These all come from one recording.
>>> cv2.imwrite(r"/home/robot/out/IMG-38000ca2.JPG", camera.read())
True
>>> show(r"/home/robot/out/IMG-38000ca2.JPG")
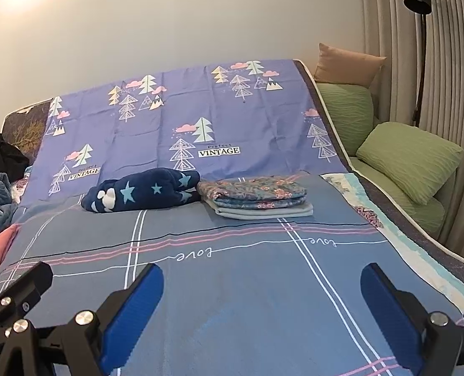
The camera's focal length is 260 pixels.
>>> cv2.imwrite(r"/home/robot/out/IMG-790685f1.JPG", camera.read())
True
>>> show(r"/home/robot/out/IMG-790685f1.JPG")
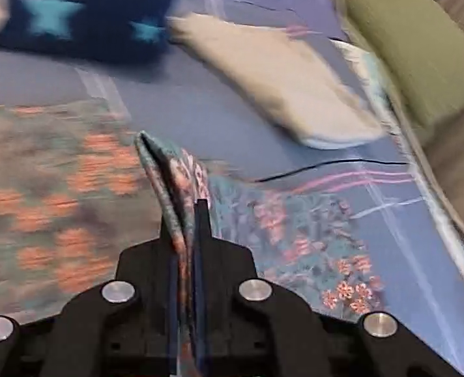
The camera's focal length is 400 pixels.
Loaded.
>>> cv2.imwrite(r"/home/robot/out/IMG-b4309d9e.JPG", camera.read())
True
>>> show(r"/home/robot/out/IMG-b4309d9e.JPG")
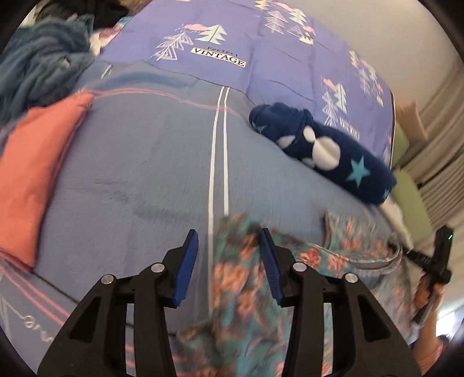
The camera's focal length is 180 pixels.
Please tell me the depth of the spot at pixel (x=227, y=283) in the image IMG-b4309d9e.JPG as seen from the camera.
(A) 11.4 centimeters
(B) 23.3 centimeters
(A)
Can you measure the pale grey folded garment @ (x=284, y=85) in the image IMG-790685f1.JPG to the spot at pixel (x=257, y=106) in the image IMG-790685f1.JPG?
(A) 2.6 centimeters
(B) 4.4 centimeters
(B)
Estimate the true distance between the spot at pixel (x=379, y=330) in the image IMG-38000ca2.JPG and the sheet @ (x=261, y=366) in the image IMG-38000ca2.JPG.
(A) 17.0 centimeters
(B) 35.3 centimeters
(A)
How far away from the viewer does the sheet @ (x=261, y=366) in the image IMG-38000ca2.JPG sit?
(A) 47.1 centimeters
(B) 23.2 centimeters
(B)
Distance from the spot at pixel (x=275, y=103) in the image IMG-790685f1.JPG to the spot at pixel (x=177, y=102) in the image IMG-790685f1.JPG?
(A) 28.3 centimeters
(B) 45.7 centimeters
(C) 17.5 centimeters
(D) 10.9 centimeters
(D)
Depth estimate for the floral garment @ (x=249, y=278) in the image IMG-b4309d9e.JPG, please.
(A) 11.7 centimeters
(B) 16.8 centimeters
(A)
